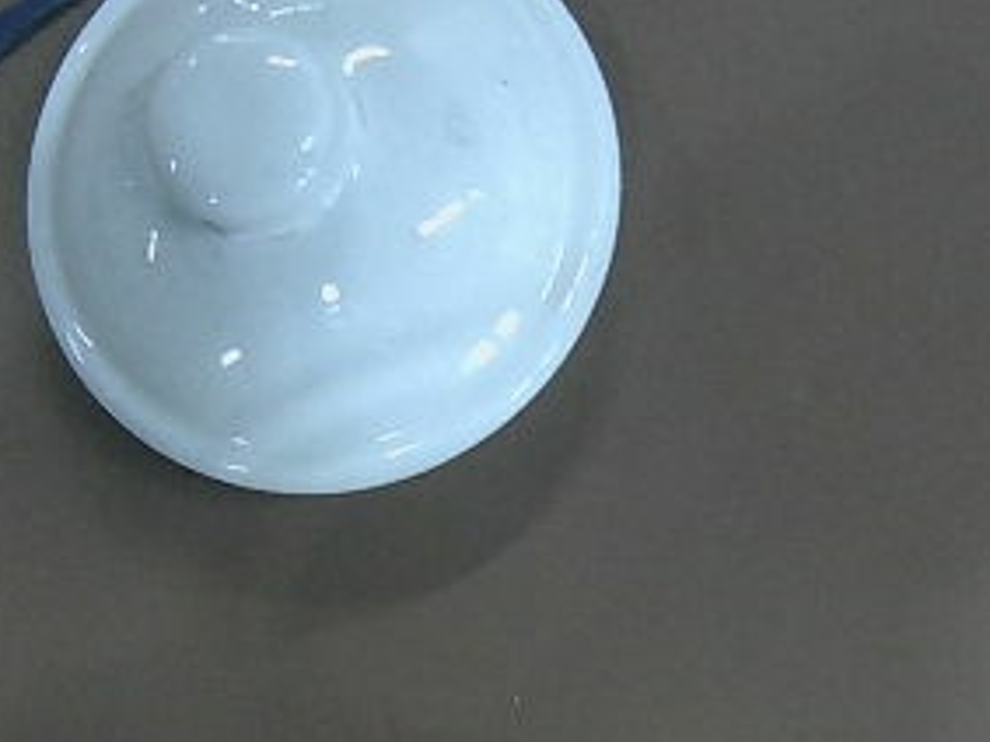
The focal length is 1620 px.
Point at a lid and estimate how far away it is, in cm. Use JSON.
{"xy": [323, 180], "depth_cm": 27.0}
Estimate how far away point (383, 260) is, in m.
0.28
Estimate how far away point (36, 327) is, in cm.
30.1
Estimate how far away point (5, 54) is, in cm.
30.6
